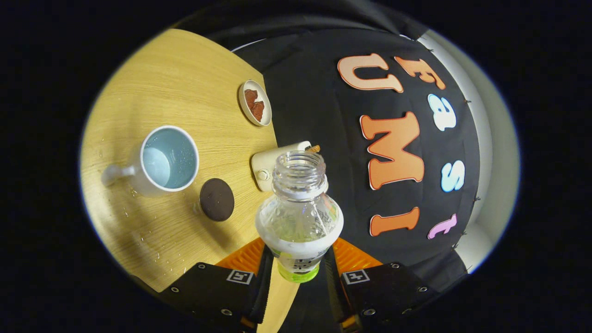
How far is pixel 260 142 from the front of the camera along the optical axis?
52.2cm

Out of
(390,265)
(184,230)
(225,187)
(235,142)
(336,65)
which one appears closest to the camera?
(390,265)

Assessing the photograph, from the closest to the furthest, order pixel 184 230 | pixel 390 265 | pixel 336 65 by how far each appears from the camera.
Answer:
1. pixel 390 265
2. pixel 184 230
3. pixel 336 65

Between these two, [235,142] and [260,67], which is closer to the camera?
[235,142]

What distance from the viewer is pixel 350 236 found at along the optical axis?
0.664m

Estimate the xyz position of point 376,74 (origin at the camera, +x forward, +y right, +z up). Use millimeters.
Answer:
(520, 376, 552)

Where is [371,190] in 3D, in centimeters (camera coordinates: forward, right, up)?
(61.3, 31.4, -9.2)

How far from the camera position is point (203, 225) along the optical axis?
0.748 ft

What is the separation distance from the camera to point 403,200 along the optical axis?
583mm

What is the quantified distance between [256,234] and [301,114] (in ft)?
1.892

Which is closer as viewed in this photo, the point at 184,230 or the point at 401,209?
the point at 184,230

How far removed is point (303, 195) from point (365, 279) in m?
0.071

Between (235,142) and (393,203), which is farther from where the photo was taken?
(393,203)

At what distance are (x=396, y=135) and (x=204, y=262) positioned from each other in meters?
0.797

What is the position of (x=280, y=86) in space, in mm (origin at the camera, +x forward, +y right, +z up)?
(638, -98, 490)

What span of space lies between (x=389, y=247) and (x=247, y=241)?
750mm

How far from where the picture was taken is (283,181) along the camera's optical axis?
0.084 metres

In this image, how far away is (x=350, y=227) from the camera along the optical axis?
2.157 ft

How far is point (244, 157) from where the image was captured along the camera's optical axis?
0.413 m

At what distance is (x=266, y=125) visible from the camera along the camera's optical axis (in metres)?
0.525

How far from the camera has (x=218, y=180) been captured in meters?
0.292

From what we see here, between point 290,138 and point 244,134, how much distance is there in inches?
10.47

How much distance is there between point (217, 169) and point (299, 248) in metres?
0.291
